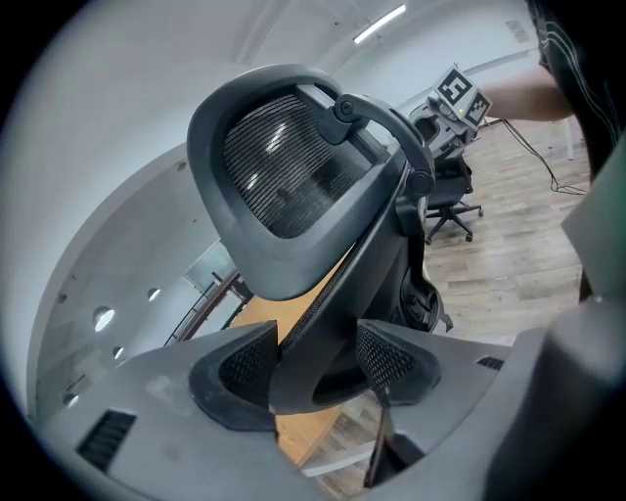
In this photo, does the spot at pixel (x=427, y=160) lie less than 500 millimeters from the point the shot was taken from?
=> yes
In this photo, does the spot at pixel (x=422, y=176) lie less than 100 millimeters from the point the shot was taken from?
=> no
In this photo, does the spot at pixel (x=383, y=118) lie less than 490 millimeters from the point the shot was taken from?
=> yes
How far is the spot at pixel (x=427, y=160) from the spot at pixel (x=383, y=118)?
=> 11.9 centimeters
